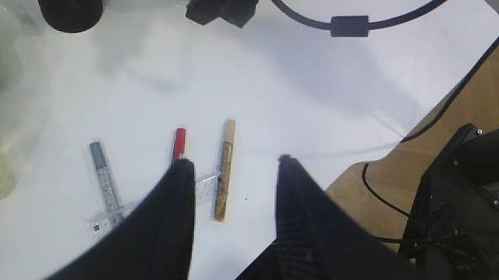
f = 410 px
Query: Along the approach axis, how far is the gold glue pen located at (226, 169) ahead of the jaws? (in centimetres) Tell me briefly.
Result: Roughly 35.0 cm.
Query: Sideways adjustment for the gold glue pen located at (226, 169)? (in centimetres) Answer in a sentence.
Result: It's 0.8 cm left.
